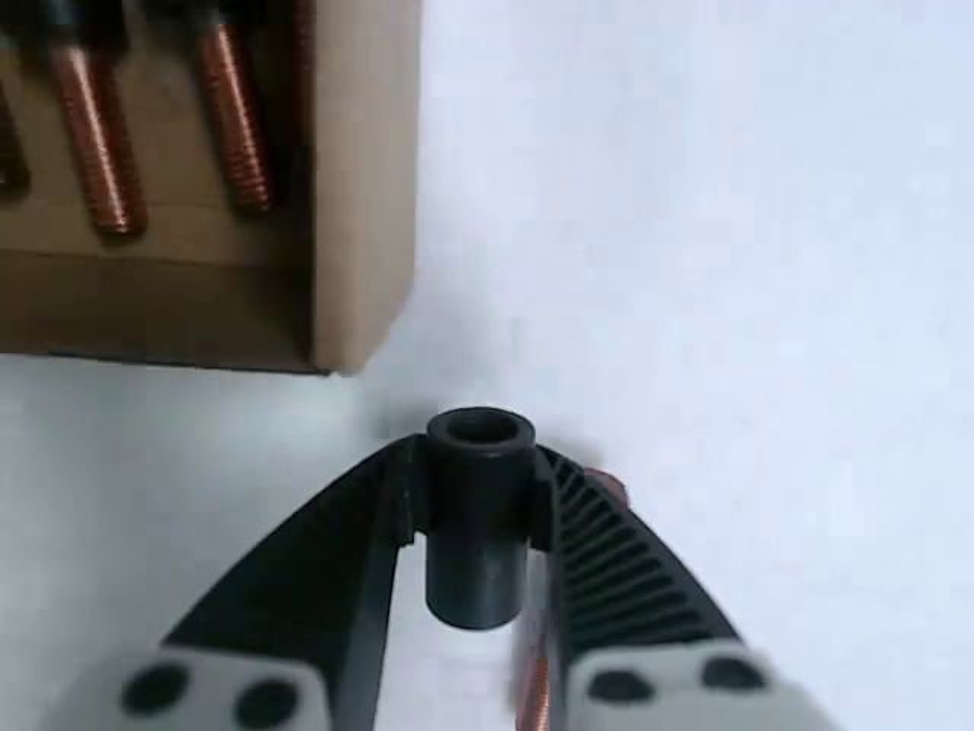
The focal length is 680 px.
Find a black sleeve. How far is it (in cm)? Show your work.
Position in the image: (480, 517)
Edges: (468, 630), (486, 406)
Span in pixels = √((486 − 468)² + (630 − 406)²) = 225 px
Real span ≈ 4.2 cm
Depth = focal length × real span / span in pixels = 680 × 4.2 / 225 = 12.7 cm
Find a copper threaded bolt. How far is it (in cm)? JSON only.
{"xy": [528, 695], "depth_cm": 16.7}
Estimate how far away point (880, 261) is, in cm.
13.0
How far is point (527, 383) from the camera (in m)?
0.142
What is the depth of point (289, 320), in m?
0.107
